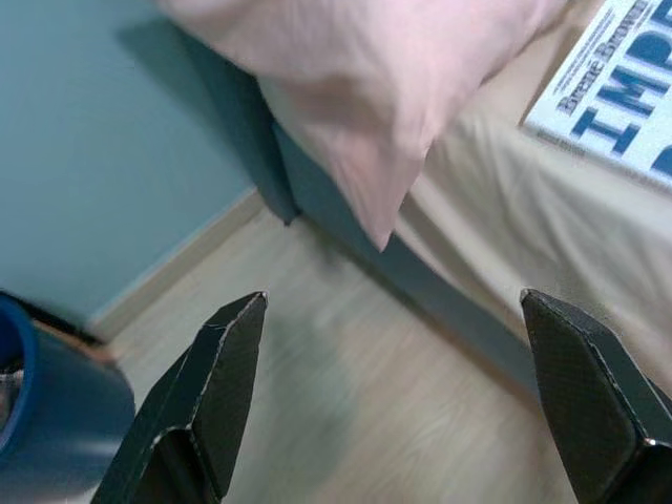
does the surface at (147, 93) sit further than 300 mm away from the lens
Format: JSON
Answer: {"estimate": true}
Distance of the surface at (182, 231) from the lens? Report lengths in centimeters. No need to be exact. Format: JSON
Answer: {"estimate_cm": 78}
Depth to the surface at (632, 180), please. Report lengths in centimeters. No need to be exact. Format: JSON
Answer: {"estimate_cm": 29}
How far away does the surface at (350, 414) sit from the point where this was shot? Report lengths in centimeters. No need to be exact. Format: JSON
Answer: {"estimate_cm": 69}
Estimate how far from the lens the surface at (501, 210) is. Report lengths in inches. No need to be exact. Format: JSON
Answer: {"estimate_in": 14}
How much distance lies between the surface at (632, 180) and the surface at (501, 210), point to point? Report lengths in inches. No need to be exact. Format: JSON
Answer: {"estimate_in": 4}
